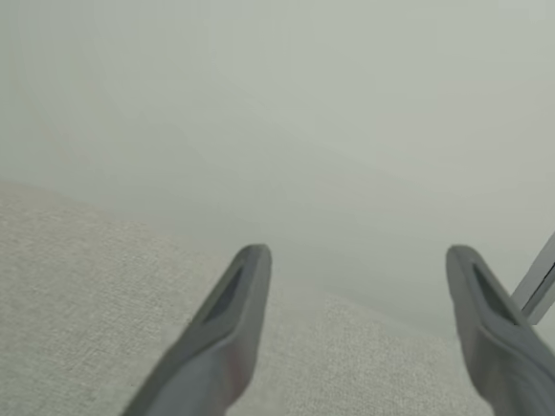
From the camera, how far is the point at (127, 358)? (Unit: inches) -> 11.4 in.
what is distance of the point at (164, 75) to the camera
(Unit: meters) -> 0.695 m.
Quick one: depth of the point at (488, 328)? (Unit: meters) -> 0.074 m.
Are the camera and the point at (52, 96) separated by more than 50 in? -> No.
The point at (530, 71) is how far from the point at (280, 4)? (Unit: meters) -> 0.331 m.
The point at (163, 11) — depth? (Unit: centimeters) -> 66.7 cm.
